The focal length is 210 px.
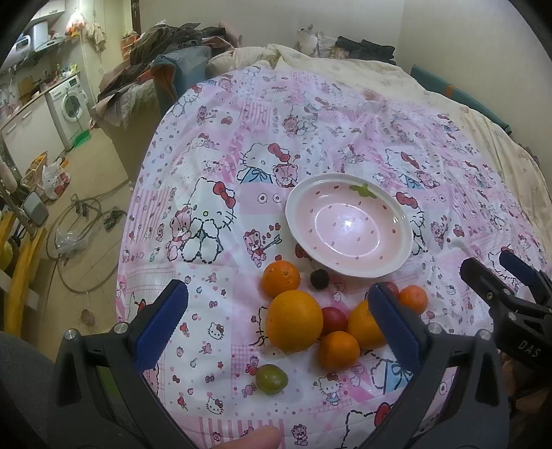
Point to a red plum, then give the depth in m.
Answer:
[333, 320], 0.204 m

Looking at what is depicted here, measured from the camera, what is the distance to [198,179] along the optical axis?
30.9 cm

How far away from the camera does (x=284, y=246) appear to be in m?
0.276

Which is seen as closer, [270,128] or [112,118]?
[270,128]

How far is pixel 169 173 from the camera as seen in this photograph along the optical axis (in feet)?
1.141

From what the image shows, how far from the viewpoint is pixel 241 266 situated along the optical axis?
242mm

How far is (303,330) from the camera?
16.6 cm

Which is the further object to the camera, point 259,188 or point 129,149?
point 129,149

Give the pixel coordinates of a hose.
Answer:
(79, 221)

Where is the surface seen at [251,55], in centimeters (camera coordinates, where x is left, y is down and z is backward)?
(11.2, -73.3, -72.6)

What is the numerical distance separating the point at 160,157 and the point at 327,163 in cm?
32.5

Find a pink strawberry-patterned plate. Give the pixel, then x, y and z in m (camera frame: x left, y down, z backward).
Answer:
(348, 225), at (-0.111, 0.005, -0.316)

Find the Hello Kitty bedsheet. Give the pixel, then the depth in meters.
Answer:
(214, 155), 0.359 meters

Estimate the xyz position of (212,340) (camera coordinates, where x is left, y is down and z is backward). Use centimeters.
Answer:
(6.6, 12.0, -18.4)

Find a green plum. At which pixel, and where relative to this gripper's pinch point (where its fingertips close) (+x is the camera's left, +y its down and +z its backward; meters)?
[271,379], offset (0.005, 0.107, -0.023)

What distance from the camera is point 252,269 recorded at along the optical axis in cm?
24.5

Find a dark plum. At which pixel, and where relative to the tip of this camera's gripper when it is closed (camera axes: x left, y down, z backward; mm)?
(318,278), offset (-50, 32, -112)

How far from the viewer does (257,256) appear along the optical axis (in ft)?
0.876

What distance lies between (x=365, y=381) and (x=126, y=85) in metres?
0.991

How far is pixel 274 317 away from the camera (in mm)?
179

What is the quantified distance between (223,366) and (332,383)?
112mm

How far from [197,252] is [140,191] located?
0.188 metres

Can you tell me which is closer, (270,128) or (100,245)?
(270,128)
